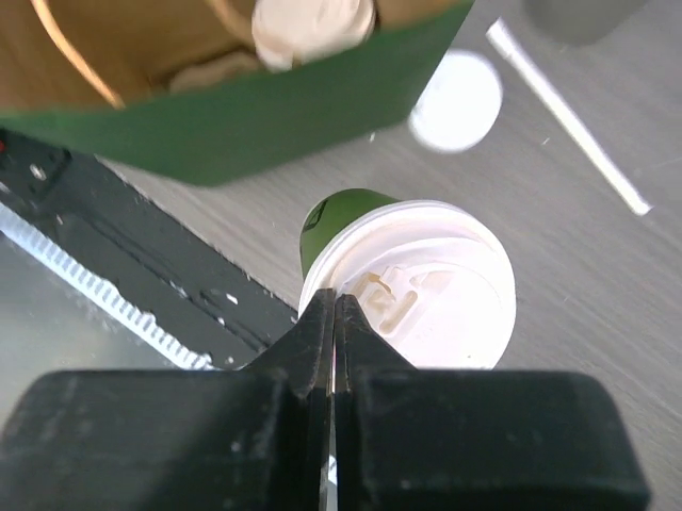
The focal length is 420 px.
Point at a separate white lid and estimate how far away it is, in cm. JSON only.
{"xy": [455, 112], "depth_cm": 39.0}
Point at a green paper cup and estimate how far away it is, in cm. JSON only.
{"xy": [427, 272], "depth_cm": 15.2}
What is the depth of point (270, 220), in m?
0.437
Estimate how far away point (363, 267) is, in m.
0.148
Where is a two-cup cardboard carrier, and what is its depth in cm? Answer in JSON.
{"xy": [88, 66], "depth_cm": 26.5}
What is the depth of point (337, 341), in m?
0.103
